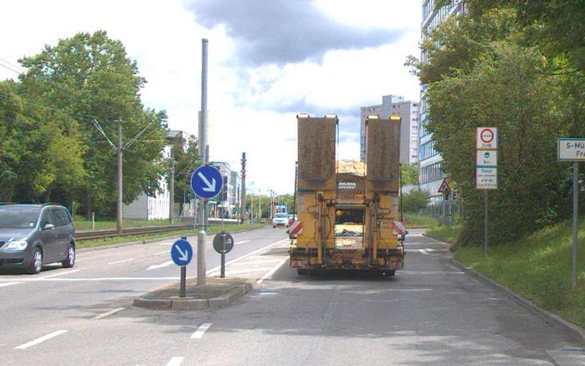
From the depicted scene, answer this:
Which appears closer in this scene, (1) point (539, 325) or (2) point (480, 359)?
(2) point (480, 359)

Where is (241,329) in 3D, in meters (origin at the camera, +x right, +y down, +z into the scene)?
(-0.63, 1.77, 12.57)

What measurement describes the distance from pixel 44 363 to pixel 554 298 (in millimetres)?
7819

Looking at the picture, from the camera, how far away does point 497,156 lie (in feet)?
90.5

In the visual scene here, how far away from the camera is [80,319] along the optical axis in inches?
540

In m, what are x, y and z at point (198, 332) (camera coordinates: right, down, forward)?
(-1.15, 1.75, 12.24)

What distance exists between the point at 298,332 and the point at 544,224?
827 inches

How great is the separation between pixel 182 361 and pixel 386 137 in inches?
469

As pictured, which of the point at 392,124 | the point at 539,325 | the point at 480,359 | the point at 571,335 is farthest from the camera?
the point at 392,124

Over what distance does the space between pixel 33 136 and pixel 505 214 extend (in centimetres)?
3797

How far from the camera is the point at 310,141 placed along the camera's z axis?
21.1 m

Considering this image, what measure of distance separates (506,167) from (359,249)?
1337cm

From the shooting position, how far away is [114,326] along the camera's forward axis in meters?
12.9

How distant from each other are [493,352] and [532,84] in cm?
2217

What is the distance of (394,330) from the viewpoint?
12318mm

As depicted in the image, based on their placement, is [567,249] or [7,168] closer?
[567,249]

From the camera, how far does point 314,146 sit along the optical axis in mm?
21098

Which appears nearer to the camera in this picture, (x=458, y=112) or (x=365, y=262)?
(x=365, y=262)

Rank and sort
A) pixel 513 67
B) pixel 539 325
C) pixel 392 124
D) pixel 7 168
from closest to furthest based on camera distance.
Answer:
pixel 539 325, pixel 392 124, pixel 513 67, pixel 7 168

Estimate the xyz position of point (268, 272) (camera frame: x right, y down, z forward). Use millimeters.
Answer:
(-552, 2041, 23724)

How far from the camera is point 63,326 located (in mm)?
12910

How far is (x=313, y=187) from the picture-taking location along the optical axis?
69.3 feet

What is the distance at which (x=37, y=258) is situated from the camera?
79.1 ft
